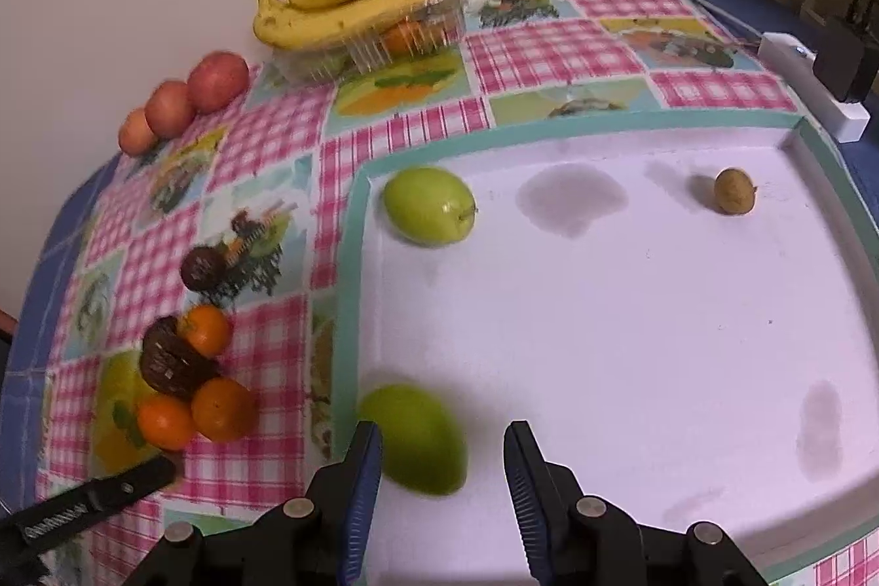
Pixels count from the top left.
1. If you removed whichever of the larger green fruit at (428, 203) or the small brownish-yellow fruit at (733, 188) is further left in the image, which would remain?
The small brownish-yellow fruit
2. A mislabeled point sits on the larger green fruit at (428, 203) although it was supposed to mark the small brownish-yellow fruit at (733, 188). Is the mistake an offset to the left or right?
Left
